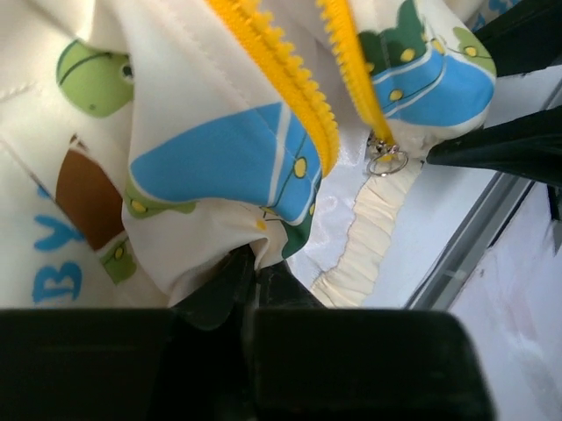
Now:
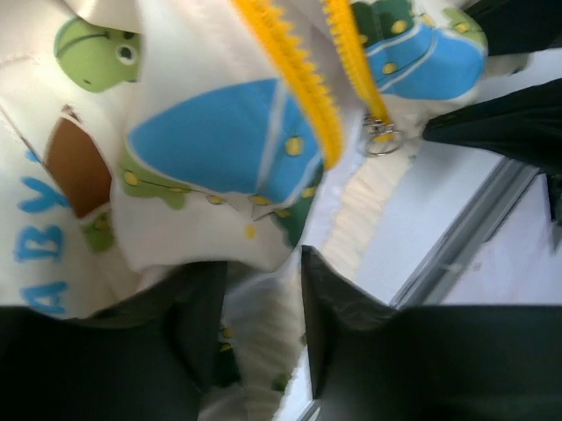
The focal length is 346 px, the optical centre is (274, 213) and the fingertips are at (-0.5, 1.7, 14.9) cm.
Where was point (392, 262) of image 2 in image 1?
[398, 272]
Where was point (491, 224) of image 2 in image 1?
[495, 229]
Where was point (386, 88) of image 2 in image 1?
[392, 113]
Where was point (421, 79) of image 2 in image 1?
[428, 106]
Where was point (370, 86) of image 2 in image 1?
[375, 112]
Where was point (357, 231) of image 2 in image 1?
[373, 242]
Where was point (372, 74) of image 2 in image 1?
[378, 101]
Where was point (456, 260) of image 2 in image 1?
[459, 266]
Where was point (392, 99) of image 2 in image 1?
[397, 123]
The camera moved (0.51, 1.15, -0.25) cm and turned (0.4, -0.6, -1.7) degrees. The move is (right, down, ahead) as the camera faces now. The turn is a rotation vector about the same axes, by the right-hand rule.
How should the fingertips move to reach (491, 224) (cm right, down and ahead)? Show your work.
Match in image 1: (495, 229)
Lens distortion: small
Corrected for the turn = (495, 229) rotated by (-0.4, 0.6, 1.7) degrees = (500, 238)
Parallax in y = 238 - 224 = 14 px
Pixels from centre = 238 - 213 = 25 px
Depth = (focal length × move down - pixels from centre × move ahead) / parallax = (346 × 1.15 - 25 × (-0.25)) / 14 = (397.9 - (-6.25)) / 14 = 404.15 / 14 = 28.9 cm
Right of the camera ≈ 18.4 cm
Down from the camera ≈ 0.9 cm
Offset = (right, down, depth) - fingertips = (18.4, 0.9, 28.9) - (-0.5, 1.7, 14.9) = (18.9, -0.8, 14.0) cm
Between the fingers? no
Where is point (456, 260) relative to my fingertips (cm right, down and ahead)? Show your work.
Match in image 1: (459, 266)
Lens distortion: small, but there's too little parallax to triangulate reliably
Estimated depth ≈ 27.0 cm
Right of the camera = (x - centre x) × depth / focal length = (456 - 274) × 27.0 / 346 = 14.2 cm
Down from the camera = (y - centre y) × depth / focal length = (260 - 213) × 27.0 / 346 = 3.7 cm
Offset = (right, down, depth) - fingertips = (14.2, 3.7, 27.0) - (-0.5, 1.7, 14.9) = (14.7, 2.0, 12.1) cm
Between the fingers? no
